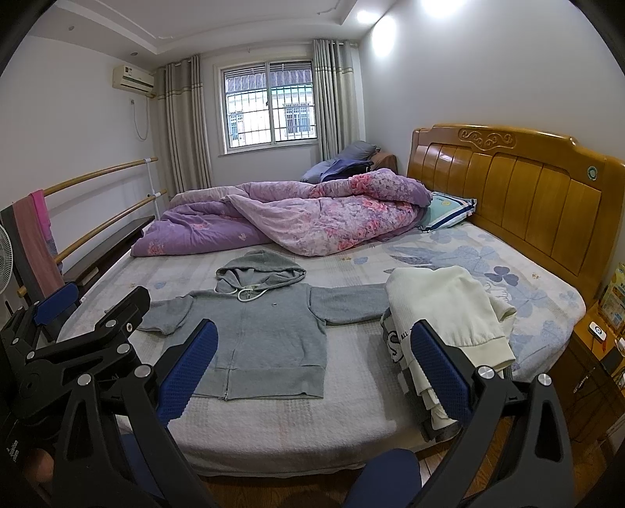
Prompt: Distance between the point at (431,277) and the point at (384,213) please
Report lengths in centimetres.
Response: 60.9 cm.

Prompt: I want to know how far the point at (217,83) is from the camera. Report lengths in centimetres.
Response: 260.6 cm.

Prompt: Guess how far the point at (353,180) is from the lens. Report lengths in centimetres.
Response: 118.4 cm.

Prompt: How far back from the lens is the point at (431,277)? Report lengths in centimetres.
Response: 51.8 cm.

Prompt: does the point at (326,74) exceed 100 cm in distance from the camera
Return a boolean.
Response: True

